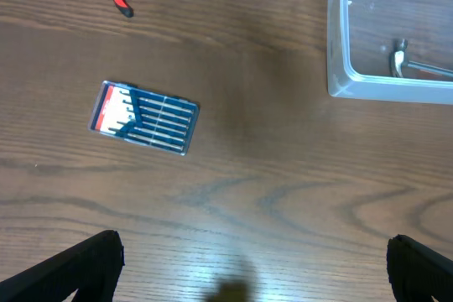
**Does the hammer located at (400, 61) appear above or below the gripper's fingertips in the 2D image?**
above

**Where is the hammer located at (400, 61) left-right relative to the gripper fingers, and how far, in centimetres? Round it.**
right 21 cm

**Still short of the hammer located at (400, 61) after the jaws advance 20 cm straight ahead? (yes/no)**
yes

